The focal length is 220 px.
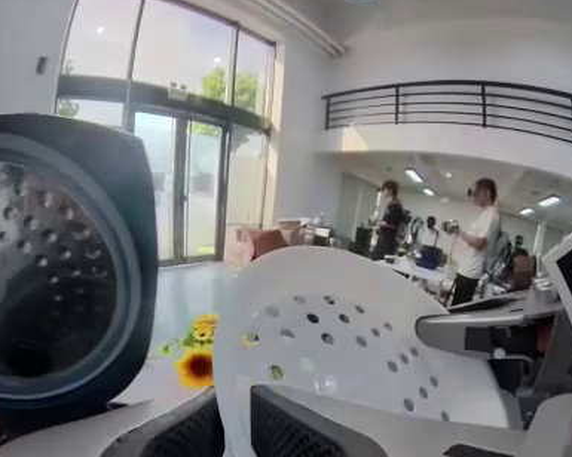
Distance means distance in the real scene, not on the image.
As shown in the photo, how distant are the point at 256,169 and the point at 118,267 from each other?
4334mm

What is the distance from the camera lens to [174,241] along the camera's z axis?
319.9cm

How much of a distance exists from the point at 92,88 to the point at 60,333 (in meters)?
3.457

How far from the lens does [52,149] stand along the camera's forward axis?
91 mm

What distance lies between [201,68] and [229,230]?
2.696 metres

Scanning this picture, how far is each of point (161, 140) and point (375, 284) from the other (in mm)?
3523

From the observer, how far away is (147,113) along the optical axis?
8.796ft

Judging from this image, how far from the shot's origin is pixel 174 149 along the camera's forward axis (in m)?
3.050

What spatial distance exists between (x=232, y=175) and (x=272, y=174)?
2.586 feet

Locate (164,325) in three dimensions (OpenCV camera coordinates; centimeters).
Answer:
(-108.1, 85.9, 169.0)

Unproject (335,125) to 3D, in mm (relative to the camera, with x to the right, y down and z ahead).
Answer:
(1078, -2204, 4867)

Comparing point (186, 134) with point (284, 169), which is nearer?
point (186, 134)

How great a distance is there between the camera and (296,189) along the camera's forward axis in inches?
184.71

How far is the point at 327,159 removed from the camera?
5.308 meters

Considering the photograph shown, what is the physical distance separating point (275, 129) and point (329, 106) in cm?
157.3

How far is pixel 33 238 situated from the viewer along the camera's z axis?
0.313 feet

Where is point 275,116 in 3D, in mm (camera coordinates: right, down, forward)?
(-135, -2118, 4218)

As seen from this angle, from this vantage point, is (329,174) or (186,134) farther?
(329,174)

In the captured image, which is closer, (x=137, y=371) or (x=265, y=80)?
(x=137, y=371)

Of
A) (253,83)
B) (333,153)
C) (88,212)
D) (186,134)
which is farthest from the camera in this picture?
(333,153)

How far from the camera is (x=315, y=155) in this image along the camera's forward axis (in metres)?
4.979

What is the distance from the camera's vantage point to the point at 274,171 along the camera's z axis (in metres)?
4.267

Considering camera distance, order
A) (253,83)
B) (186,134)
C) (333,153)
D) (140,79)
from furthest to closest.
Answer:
1. (333,153)
2. (253,83)
3. (186,134)
4. (140,79)
